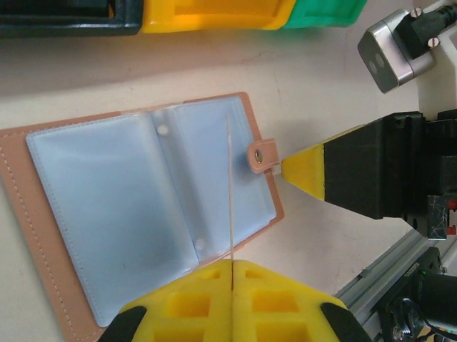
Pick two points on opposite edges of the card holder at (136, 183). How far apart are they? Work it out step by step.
True size ≈ 12.1 cm
Opposite edges: (60, 232), (246, 161)
Apparent size = sqrt((246 - 60)^2 + (232 - 161)^2) = 199 px
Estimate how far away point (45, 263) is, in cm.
12.4
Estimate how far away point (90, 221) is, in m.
0.135
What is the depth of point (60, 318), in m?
0.126
